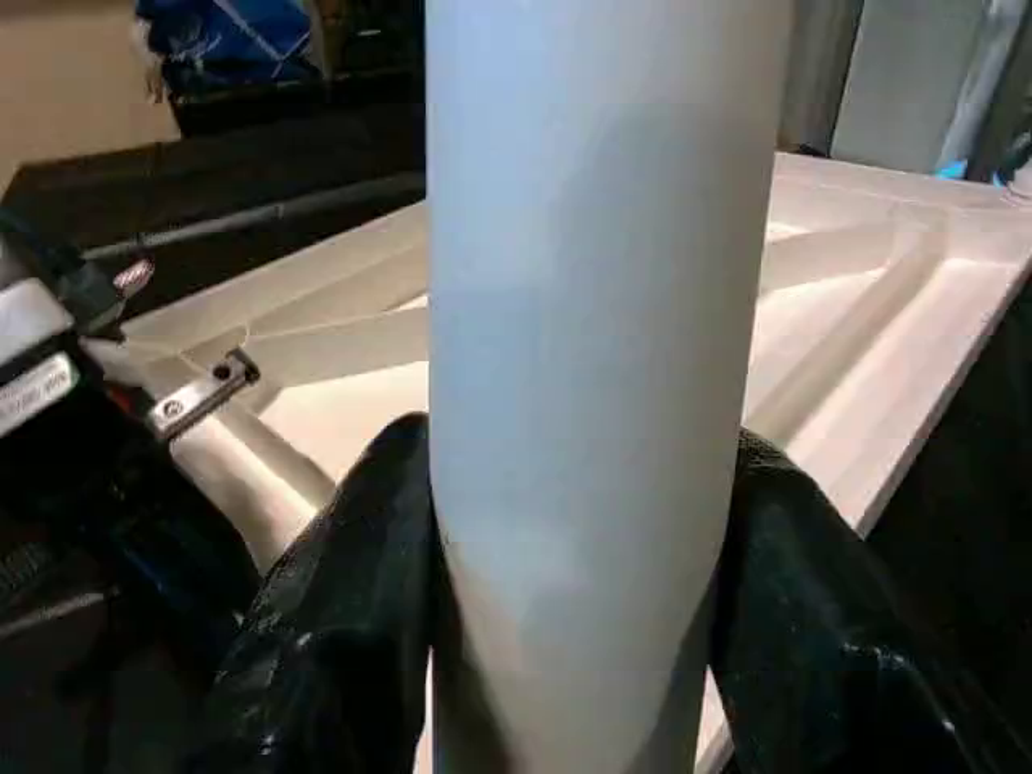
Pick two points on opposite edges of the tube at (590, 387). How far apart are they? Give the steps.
Physical size: about 3.7 cm
Edge pixels: (431, 387), (742, 387)
Size in the image = 742 - 431 = 311 px
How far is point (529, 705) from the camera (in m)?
0.081
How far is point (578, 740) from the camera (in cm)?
8.1
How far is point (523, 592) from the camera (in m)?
0.076
